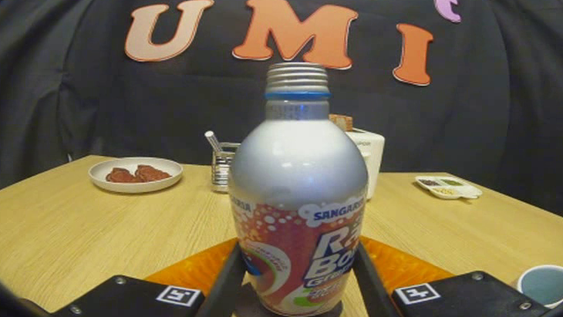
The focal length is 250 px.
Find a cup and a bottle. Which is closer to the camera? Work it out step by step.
Cup: pixel (220, 172), depth ≈ 45.0 cm
Bottle: pixel (300, 168), depth ≈ 9.4 cm
Compare the depths: 9.4 < 45.0
Answer: bottle
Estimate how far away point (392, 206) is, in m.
0.440
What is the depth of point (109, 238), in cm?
23.3
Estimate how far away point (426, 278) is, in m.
0.085
